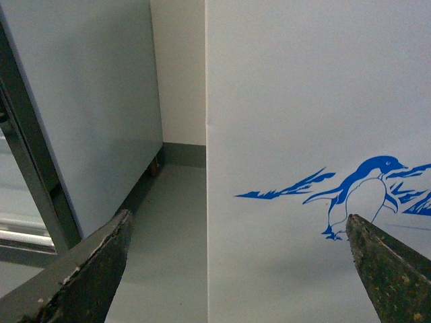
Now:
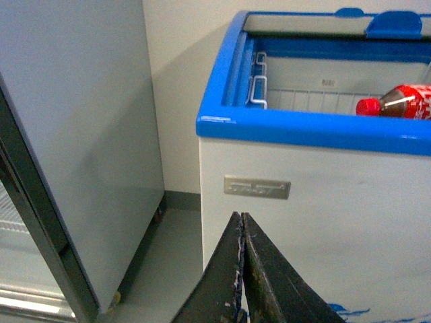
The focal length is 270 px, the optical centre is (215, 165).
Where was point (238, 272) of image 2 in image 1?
on the gripper
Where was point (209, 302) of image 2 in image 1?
on the gripper
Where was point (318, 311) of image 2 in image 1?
on the gripper
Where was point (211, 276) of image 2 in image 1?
on the gripper
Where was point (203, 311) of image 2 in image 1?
on the gripper
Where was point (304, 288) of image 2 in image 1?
on the gripper
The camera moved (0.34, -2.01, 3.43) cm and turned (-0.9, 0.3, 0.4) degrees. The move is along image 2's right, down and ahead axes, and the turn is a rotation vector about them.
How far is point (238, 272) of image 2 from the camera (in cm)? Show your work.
In image 1: it moves with the camera, so can't triangulate
Depth ≈ 7.0 cm
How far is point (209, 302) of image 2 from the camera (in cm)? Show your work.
In image 1: it moves with the camera, so can't triangulate
Depth ≈ 6.0 cm
